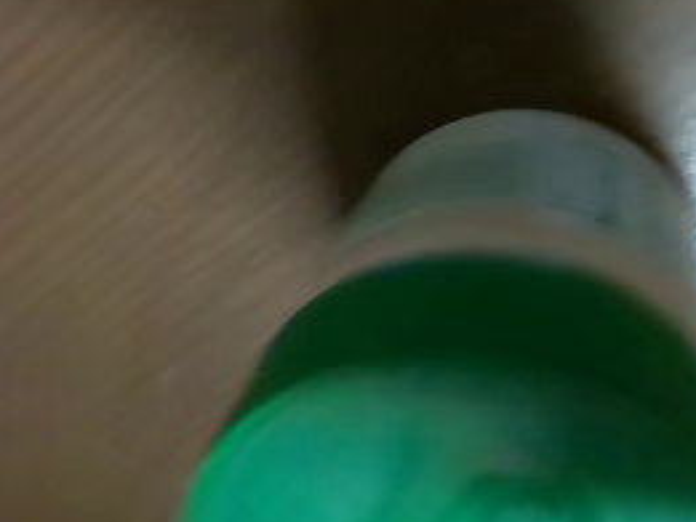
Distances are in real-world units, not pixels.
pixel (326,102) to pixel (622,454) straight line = 4 in
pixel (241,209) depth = 7 in
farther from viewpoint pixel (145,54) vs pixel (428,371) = pixel (145,54)
